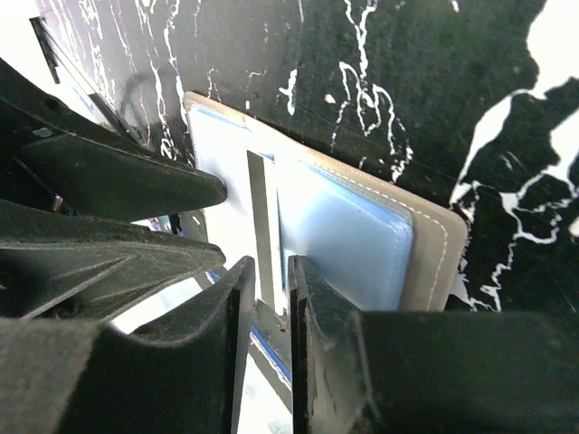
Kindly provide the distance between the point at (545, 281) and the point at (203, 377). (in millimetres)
76 millimetres
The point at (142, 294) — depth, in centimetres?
15.2 centimetres
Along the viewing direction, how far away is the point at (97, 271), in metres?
0.136 metres
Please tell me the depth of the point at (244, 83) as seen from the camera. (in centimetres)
14.4 centimetres
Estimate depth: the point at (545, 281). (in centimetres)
8.0 centimetres
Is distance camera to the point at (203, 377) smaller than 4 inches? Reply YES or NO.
YES
